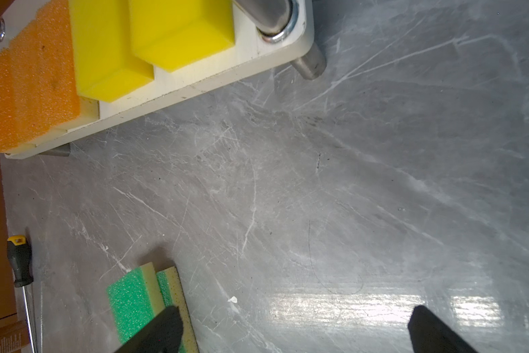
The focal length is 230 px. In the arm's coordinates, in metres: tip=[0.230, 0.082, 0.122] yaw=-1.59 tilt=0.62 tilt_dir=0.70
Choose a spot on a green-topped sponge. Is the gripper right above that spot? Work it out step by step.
Green-topped sponge: pixel (168, 276)
Spot straight below the gripper: (351, 248)
Error right in the picture ≈ -0.219 m
Error up in the picture ≈ -0.052 m
Picture right, in the arm's axes = (cos(yaw), sin(yaw)) = (cos(-1.59), sin(-1.59)) = (-0.019, -1.000)
Picture up, in the arm's axes = (-sin(yaw), cos(yaw)) = (1.000, -0.019)
Move = error right * picture right + error up * picture up = -0.219 * (-0.019, -1.000) + (-0.052) * (1.000, -0.019) = (-0.048, 0.220) m
Goal = tip + move = (0.230, 0.082) + (-0.048, 0.220) = (0.182, 0.302) m
Distance to move = sqrt((-0.048)^2 + 0.220^2) = 0.225 m
Lined up (within 0.02 m)? 0.225 >= 0.02, so no
